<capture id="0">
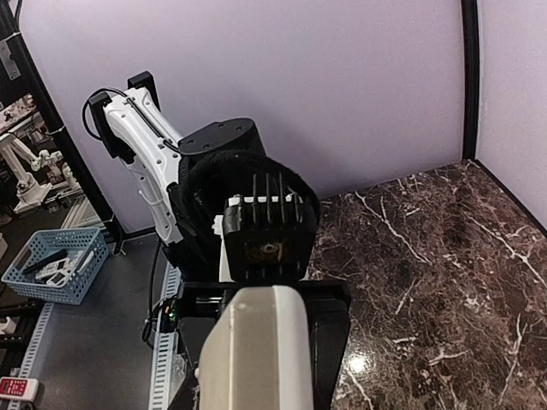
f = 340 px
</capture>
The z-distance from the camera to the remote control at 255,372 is 6 centimetres.
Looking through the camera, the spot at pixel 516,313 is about 48 centimetres away.
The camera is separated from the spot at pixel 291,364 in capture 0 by 6 centimetres.
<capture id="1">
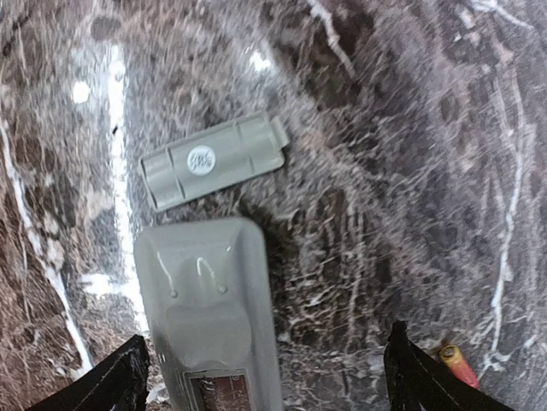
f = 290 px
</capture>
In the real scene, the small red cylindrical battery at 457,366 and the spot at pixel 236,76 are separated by 18 centimetres, point to point.
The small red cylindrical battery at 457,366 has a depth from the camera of 12 centimetres.
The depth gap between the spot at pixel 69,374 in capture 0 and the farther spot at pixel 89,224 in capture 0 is 44 centimetres.
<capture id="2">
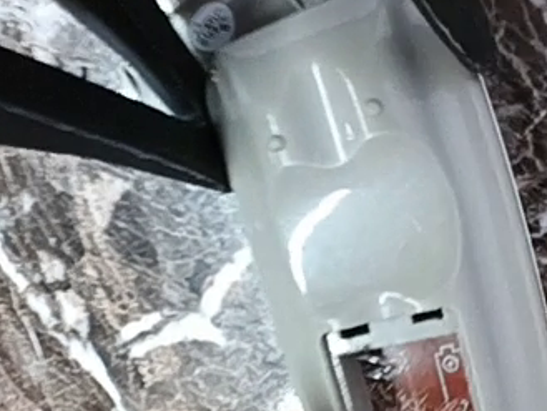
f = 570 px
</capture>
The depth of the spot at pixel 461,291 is 8 centimetres.
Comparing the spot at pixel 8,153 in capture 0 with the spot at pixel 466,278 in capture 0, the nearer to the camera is the spot at pixel 466,278 in capture 0.
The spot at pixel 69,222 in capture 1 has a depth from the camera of 11 centimetres.
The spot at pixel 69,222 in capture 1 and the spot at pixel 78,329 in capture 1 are 5 centimetres apart.
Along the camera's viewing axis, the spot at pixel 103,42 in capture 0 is 60 centimetres out.
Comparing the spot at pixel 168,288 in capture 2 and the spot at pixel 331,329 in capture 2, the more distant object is the spot at pixel 168,288 in capture 2.
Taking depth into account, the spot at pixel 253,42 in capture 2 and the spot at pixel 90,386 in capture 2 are 11 centimetres apart.
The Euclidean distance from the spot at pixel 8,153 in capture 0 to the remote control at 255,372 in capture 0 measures 146 centimetres.
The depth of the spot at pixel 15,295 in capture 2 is 16 centimetres.
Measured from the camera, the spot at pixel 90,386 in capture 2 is 15 centimetres away.
